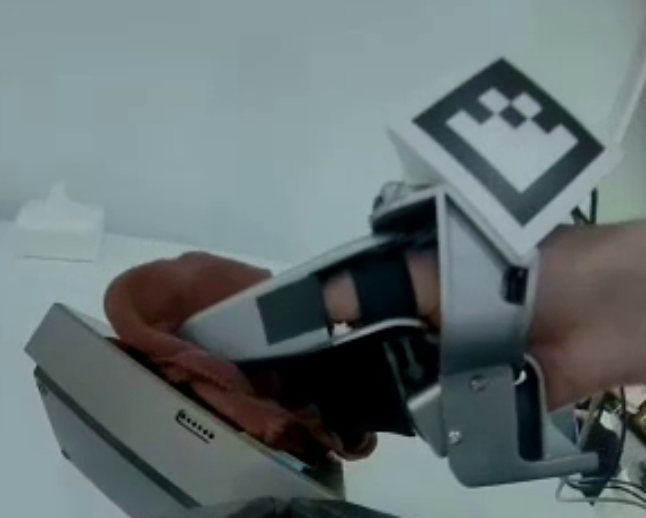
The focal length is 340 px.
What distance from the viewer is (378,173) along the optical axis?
0.70m

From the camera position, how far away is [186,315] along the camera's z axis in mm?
152

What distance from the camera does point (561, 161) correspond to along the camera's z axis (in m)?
0.10

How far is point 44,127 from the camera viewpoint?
0.40m

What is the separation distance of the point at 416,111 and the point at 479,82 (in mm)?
28

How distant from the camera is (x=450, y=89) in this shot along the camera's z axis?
0.385ft

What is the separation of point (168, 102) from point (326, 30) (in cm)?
28.7

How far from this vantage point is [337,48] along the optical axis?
0.57 meters

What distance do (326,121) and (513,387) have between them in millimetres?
587

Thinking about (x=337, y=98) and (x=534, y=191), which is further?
(x=337, y=98)

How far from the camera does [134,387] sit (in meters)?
0.11

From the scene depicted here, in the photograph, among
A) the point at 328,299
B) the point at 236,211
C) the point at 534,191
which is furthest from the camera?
the point at 236,211

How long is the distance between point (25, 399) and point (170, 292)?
15.8 centimetres

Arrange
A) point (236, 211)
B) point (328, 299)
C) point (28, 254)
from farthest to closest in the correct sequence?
point (236, 211) > point (28, 254) > point (328, 299)

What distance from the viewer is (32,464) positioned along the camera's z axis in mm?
135

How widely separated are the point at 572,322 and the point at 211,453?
0.14m

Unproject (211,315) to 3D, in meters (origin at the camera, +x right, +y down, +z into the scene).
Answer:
(-0.047, 0.023, 0.136)

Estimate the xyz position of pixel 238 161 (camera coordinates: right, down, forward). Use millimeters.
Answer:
(-137, -166, 564)

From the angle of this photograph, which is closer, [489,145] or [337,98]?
[489,145]

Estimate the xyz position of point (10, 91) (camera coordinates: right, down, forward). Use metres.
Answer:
(-0.423, -0.265, 0.359)

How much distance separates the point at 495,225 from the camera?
0.10m

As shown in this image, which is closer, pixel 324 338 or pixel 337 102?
pixel 324 338

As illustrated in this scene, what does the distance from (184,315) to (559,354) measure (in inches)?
6.29
